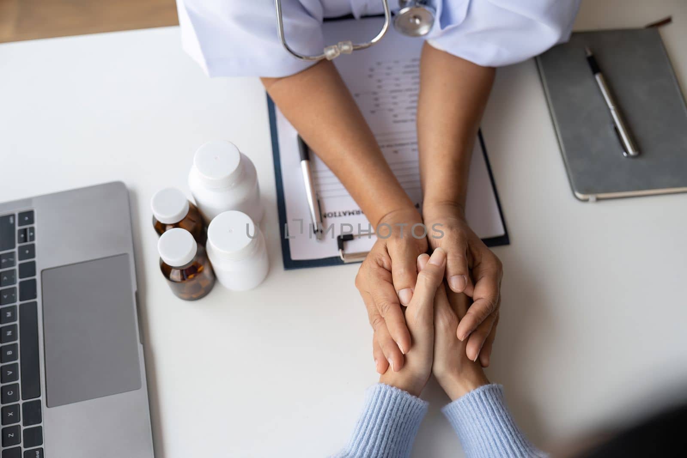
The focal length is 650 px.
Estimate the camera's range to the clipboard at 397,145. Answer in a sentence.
The camera is separated from the clipboard at 397,145 by 729 mm.
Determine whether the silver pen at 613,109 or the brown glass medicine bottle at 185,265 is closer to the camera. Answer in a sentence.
Of the silver pen at 613,109 and the brown glass medicine bottle at 185,265, the lower depth value goes to the brown glass medicine bottle.
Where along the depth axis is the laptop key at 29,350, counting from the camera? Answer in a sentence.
In this image, the depth of the laptop key at 29,350 is roughly 605 mm.
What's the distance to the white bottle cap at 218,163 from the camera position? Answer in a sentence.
The distance from the camera to the white bottle cap at 218,163 is 573 mm.
